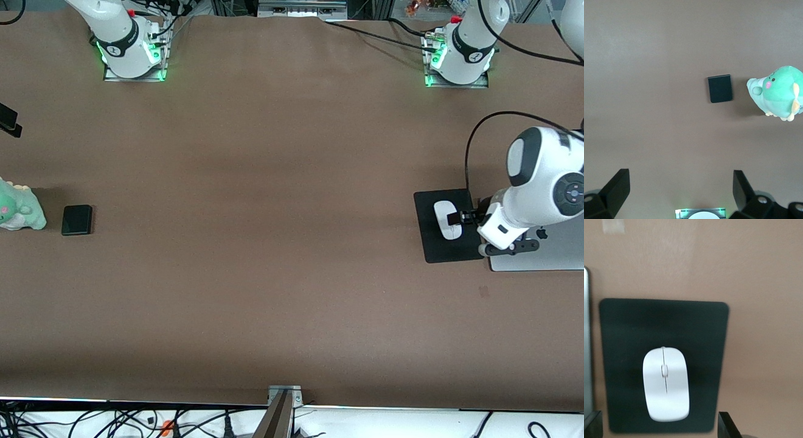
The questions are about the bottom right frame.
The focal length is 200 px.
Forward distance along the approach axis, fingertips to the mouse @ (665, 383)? Roughly 82 millimeters ahead of the tips.
